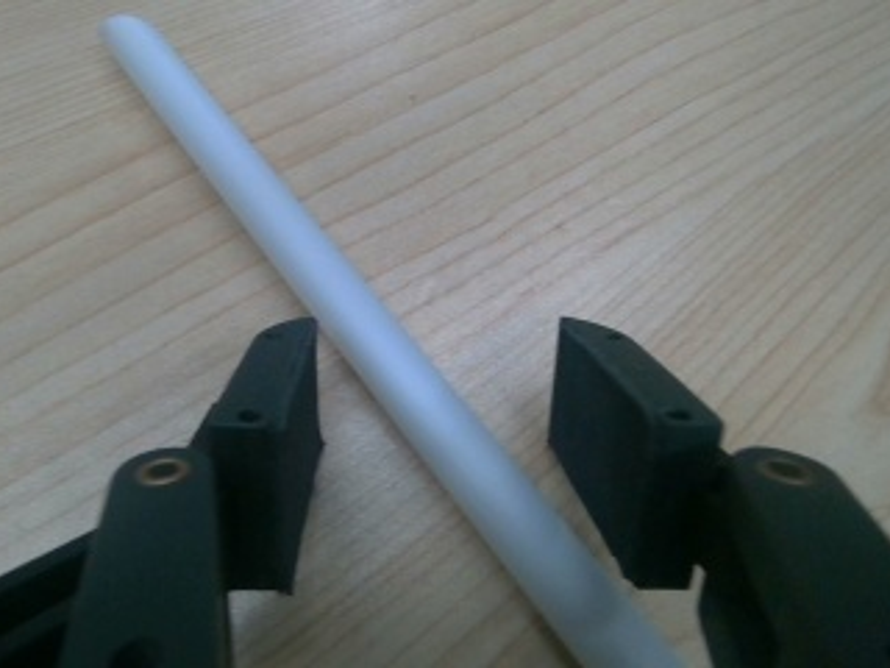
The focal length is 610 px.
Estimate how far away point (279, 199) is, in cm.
12.2
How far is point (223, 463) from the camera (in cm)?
7.0
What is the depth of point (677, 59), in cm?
15.5
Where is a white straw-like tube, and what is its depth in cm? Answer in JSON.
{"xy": [610, 638], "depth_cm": 8.1}
